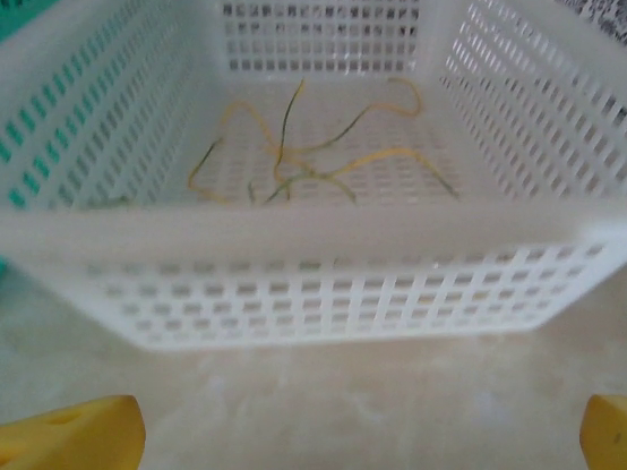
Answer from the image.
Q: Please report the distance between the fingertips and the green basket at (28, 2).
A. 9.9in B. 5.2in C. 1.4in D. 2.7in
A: A
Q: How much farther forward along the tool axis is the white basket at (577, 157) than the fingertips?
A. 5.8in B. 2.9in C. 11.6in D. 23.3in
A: A
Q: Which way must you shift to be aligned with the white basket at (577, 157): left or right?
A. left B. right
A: B
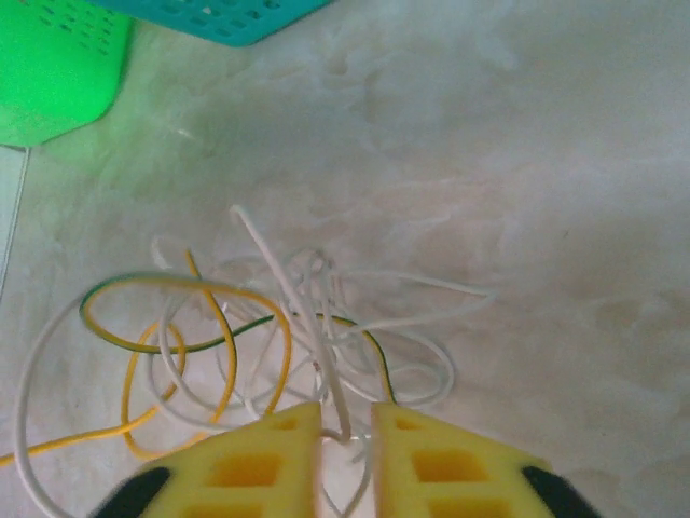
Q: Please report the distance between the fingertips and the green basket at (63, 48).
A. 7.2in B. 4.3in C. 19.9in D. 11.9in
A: D
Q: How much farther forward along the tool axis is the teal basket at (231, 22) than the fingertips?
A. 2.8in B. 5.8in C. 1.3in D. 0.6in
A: B
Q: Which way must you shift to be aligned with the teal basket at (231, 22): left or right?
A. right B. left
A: B
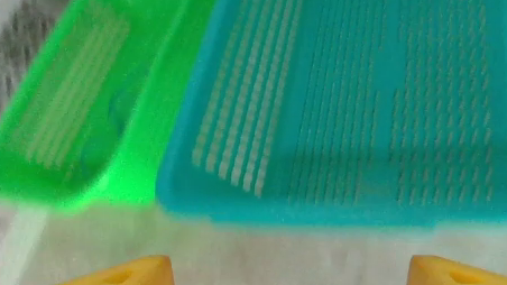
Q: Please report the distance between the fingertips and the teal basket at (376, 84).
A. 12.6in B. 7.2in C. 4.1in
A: A
